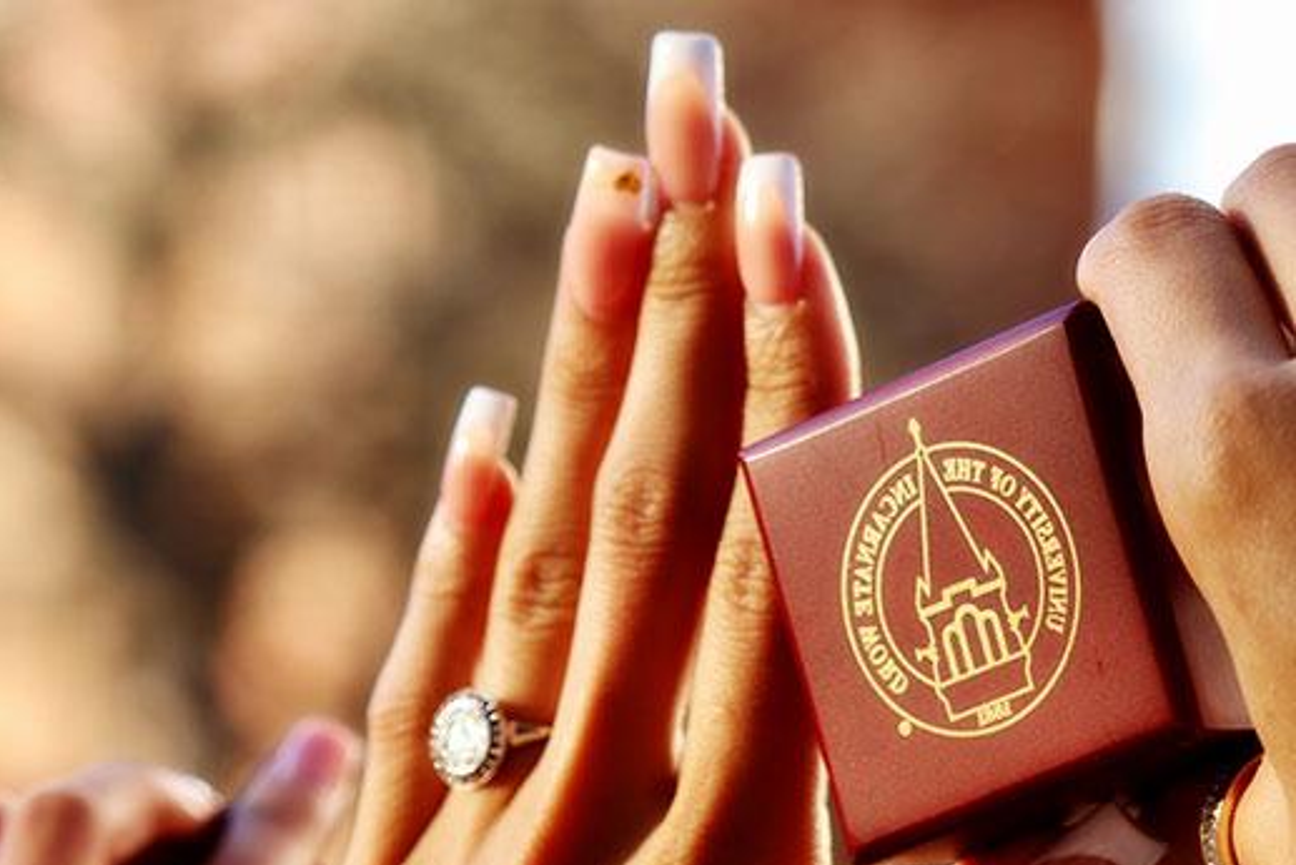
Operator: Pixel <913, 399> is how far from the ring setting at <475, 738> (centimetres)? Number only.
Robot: 9.0
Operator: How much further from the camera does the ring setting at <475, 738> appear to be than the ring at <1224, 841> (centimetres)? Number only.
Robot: 7.2
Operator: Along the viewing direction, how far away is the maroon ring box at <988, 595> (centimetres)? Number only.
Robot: 39.3
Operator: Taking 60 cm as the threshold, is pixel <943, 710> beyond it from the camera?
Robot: No.
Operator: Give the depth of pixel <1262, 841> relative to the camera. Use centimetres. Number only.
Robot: 37.9
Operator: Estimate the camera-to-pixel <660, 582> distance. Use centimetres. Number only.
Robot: 44.2
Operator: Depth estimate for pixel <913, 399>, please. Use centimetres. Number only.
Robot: 39.6
